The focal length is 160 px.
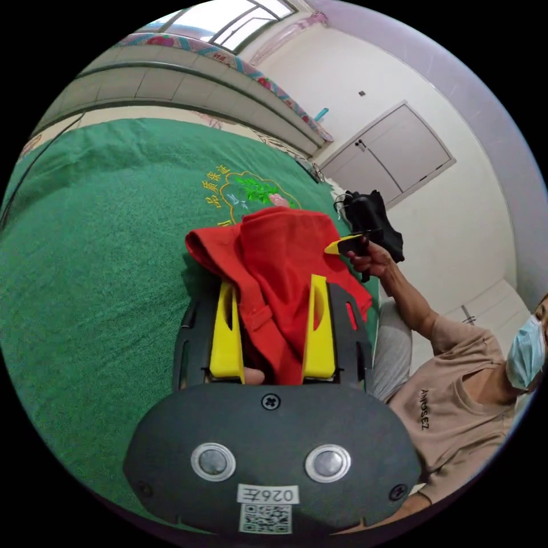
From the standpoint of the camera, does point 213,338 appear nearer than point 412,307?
Yes

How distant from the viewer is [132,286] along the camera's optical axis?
10.5cm

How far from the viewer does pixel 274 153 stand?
502mm

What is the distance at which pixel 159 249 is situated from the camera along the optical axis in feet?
0.443

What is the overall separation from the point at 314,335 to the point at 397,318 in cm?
48.8

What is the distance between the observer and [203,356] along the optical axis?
0.066 m

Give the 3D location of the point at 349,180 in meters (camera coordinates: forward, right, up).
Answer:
(1.961, 1.079, 1.439)

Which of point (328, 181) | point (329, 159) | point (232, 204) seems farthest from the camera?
point (329, 159)

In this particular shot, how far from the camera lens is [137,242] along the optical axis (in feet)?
0.401

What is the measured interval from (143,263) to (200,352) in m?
0.112

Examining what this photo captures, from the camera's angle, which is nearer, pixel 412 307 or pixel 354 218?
pixel 412 307

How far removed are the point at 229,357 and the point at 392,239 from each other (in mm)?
891

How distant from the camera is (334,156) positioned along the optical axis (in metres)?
1.883

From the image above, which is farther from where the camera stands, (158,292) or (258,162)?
(258,162)

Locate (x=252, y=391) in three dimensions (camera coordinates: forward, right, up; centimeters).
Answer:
(4.9, -0.9, -4.0)

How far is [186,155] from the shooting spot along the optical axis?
0.216 m

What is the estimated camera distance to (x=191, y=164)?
0.222 metres

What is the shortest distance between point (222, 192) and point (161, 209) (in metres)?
0.118

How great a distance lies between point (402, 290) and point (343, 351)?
1.417ft

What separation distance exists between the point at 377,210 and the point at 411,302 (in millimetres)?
528

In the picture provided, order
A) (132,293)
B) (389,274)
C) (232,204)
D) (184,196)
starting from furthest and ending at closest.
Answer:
(389,274)
(232,204)
(184,196)
(132,293)

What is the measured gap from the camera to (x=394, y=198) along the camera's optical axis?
1.740 m

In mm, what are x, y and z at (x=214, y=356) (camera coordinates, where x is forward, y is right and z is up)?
(67, -28, -36)
